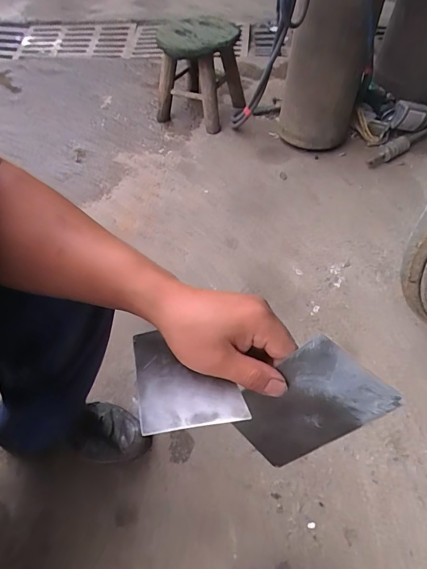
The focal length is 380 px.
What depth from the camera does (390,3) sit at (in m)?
1.928

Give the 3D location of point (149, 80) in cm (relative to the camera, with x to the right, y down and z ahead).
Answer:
(-26.7, -84.4, 157.5)

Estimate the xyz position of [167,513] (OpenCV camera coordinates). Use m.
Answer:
(-0.075, 0.370, 0.615)

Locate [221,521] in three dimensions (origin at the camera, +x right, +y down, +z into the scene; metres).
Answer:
(0.012, 0.376, 0.605)

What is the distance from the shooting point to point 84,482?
0.636 m

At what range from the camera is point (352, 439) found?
2.184 feet

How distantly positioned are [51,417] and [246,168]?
905mm

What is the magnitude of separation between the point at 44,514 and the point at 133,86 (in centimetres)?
148.3

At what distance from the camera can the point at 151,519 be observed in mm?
611

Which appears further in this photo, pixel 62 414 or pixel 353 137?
pixel 353 137

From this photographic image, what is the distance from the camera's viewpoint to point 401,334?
0.796 m

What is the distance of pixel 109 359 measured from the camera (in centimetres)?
78.8

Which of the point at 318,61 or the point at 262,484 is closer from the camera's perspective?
the point at 262,484

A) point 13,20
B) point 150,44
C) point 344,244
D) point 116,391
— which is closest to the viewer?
point 116,391

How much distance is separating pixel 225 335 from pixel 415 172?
1.124m

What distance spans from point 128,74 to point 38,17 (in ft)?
3.340

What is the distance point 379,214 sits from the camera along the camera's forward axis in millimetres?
1052

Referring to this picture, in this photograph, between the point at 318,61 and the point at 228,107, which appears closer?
the point at 318,61

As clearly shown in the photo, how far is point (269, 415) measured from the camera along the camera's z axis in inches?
12.42

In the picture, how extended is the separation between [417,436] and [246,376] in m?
0.545

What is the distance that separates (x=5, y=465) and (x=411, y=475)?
0.691 meters

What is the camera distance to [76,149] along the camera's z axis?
4.216 feet

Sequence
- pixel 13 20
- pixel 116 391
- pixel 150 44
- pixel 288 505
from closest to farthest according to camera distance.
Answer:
pixel 288 505, pixel 116 391, pixel 150 44, pixel 13 20
